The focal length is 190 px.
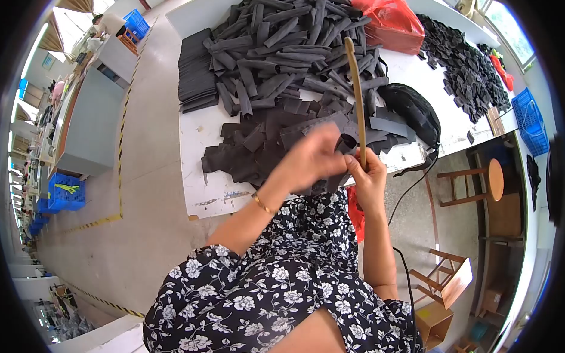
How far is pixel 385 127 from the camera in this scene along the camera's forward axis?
502mm

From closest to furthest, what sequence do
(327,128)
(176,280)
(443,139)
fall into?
(176,280) → (327,128) → (443,139)

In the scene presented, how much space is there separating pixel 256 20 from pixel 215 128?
405mm

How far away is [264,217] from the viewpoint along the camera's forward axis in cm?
33.2

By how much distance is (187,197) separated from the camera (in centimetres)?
54.9

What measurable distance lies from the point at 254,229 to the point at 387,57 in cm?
88.3

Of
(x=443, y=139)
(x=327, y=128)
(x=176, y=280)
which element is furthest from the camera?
(x=443, y=139)

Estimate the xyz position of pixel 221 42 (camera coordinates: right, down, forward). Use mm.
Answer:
(-211, -471, 497)

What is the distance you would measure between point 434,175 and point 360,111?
1.551 metres

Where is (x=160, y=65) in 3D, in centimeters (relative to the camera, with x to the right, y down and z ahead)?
(-170.2, -157.5, 181.7)

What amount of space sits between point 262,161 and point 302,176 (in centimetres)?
22.2

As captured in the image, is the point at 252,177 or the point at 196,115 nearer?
the point at 252,177

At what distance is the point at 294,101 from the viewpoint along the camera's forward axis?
21.57 inches

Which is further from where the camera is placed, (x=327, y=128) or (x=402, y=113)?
(x=402, y=113)

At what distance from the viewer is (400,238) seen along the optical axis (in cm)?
115.5

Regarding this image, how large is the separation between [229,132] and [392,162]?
0.529 m

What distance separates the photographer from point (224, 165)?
21.22 inches

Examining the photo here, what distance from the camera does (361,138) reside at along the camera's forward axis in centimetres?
27.7

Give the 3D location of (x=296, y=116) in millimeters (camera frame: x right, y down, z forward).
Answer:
(40, -165, 493)

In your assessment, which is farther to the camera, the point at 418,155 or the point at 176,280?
the point at 418,155

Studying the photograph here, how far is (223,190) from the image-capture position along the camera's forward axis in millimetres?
540

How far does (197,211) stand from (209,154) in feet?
0.606

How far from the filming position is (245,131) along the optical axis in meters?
0.544
